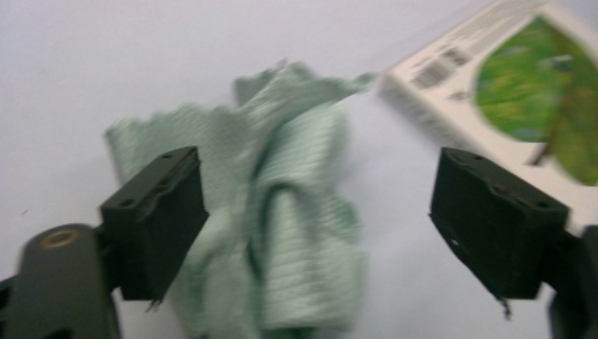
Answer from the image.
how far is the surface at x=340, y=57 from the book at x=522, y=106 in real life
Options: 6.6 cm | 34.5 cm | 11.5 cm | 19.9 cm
11.5 cm
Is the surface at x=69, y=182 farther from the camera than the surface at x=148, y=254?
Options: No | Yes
Yes
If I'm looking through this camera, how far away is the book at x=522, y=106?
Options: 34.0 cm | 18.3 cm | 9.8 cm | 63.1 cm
18.3 cm
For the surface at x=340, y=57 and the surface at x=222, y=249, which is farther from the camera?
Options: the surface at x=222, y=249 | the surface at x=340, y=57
the surface at x=340, y=57
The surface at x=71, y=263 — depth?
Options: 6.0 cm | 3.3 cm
6.0 cm
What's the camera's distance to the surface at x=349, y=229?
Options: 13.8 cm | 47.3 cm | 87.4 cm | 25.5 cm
13.8 cm
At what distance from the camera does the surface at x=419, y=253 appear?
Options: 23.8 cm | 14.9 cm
14.9 cm
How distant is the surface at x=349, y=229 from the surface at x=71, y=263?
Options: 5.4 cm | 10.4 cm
10.4 cm
